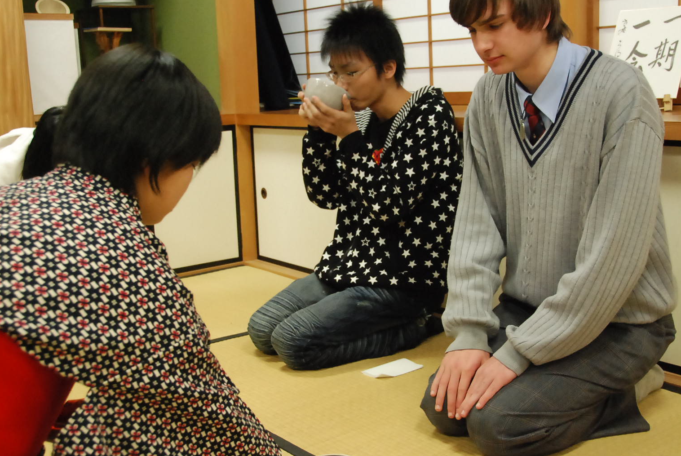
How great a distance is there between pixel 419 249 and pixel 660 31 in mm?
997

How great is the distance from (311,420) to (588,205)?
89 centimetres

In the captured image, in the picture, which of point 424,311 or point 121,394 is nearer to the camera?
point 121,394

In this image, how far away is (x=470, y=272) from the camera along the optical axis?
1974 millimetres

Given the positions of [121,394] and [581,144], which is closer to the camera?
[121,394]

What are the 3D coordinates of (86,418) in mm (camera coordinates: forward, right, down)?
(1006, -333, 249)

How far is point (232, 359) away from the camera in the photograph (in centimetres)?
252

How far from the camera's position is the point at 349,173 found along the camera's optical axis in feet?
7.79

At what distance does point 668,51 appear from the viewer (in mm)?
2310

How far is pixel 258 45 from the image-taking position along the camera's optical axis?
3906 millimetres

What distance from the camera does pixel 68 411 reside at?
1192 mm

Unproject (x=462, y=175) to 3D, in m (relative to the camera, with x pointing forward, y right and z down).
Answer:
(2.29, 0.36, -0.16)

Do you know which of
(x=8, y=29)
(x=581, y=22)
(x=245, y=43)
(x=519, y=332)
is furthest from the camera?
(x=245, y=43)

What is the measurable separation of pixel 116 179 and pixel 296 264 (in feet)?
8.28

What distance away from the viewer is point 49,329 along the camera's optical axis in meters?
0.93

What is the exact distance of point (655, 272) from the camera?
5.95 feet

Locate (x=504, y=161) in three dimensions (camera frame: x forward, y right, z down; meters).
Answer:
(1.96, 0.42, -0.17)

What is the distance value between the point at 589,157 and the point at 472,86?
1516 mm

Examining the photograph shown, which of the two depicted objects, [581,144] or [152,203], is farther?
[581,144]

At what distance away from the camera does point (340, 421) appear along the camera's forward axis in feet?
6.59

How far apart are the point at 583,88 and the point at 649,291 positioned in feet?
1.65

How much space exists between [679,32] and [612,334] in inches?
40.5

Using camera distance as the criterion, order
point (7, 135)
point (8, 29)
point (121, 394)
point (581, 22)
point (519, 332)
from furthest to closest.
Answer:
point (8, 29)
point (581, 22)
point (7, 135)
point (519, 332)
point (121, 394)
